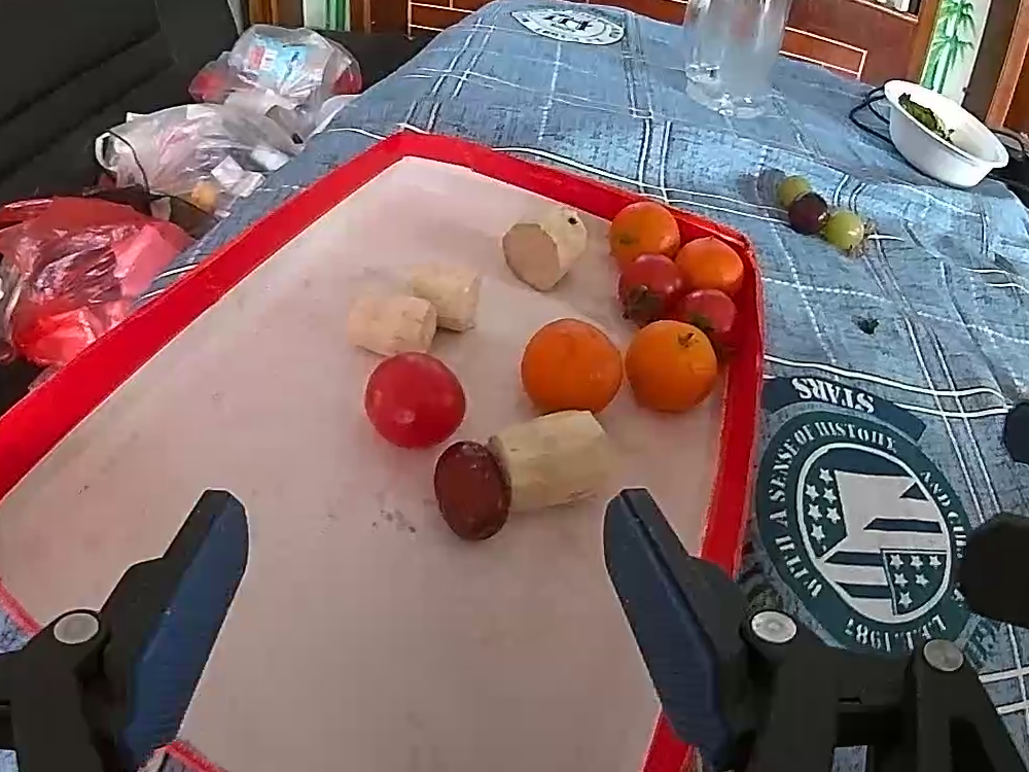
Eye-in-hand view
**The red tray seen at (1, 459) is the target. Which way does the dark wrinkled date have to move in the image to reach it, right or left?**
left

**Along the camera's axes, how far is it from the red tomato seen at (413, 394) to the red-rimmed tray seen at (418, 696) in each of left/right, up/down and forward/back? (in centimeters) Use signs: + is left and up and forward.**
[-0.2, -7.6, -5.0]

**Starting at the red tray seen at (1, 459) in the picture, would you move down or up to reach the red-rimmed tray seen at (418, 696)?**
down

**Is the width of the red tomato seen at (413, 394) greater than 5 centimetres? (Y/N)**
N.

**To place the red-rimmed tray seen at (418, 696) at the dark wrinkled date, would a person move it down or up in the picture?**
up

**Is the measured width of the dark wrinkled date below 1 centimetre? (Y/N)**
N.

